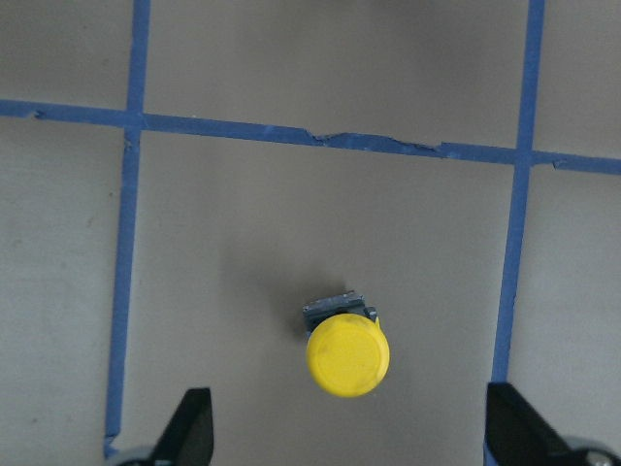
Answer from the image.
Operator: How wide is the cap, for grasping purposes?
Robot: around 38 millimeters
